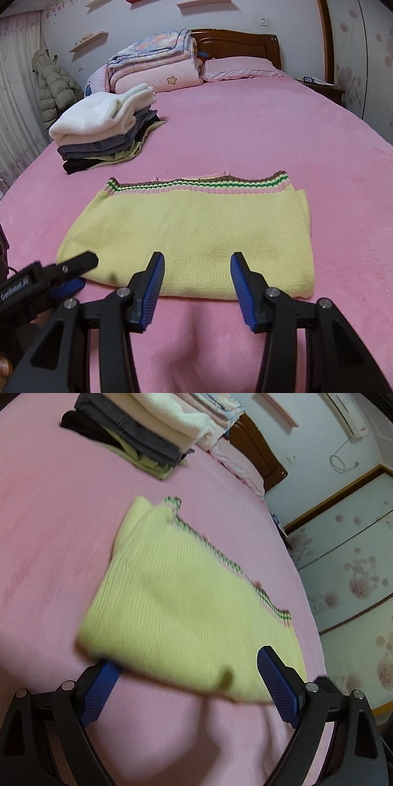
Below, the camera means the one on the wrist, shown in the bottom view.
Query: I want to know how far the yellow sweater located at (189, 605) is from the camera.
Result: 13.6 cm.
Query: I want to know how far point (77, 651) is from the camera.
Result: 8.0 cm.
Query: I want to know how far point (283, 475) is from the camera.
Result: 146.0 cm.
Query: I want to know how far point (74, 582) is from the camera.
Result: 9.7 cm.
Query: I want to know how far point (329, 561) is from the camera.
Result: 139.8 cm.
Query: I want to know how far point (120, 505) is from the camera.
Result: 17.4 cm.
